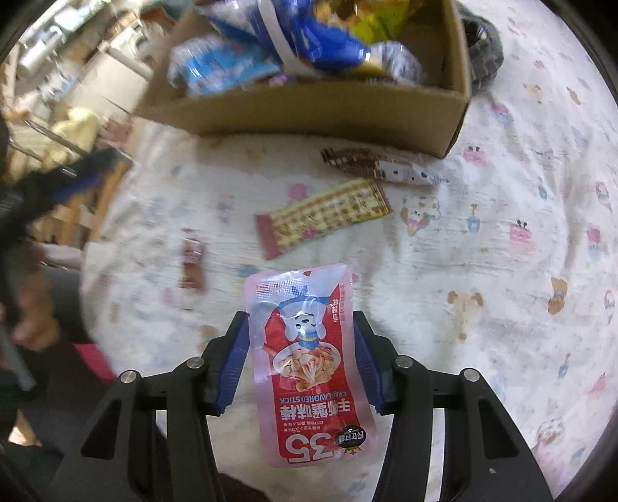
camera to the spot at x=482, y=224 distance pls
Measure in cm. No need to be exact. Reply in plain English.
Measured from the camera, the spot at x=482, y=224 is 13 centimetres away.
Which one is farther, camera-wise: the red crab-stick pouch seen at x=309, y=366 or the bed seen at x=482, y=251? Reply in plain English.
When the red crab-stick pouch seen at x=309, y=366 and the bed seen at x=482, y=251 are compared by camera distance, the farther is the bed.
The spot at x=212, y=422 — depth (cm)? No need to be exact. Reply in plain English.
The distance between the lens and the spot at x=212, y=422 is 19 centimetres.
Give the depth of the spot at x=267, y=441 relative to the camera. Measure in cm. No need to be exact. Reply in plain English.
The camera is separated from the spot at x=267, y=441 by 9 centimetres.
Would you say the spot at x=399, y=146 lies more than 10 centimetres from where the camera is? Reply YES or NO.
YES
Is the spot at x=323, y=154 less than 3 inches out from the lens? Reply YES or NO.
NO
